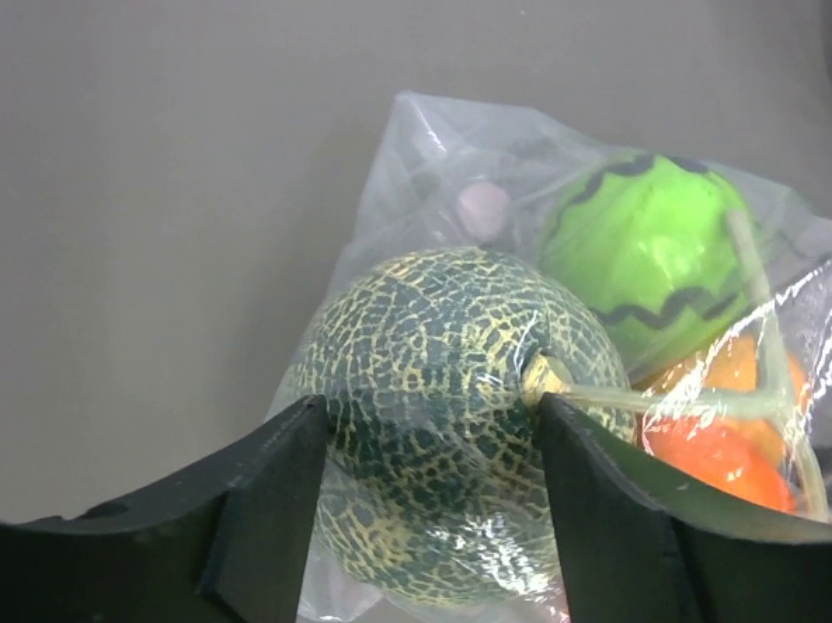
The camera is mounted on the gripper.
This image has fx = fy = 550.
Q1. In this photo, with respect to the orange fruit seen at (x=723, y=456), does the zip-top bag seen at (x=421, y=141) appear left or right?
A1. left

Q2. If the orange fruit seen at (x=723, y=456) stays put, which way does the netted melon seen at (x=435, y=330) go to reach it, right or left?
A2. right

Q3. If the zip-top bag seen at (x=421, y=141) is your reference, is the orange fruit seen at (x=723, y=456) up or down in this image?
A3. down

Q4. Moving the orange fruit seen at (x=723, y=456) toward the netted melon seen at (x=435, y=330): up or down, as seen in the picture?
A4. up

Q5. If a person carried the zip-top bag seen at (x=421, y=141) to the orange fruit seen at (x=723, y=456), would they be moving it farther from the camera or closer to the camera?
A5. closer

Q6. Okay, so there's the netted melon seen at (x=435, y=330). Is the zip-top bag seen at (x=421, y=141) closer to the camera than that, or farther?
A6. farther

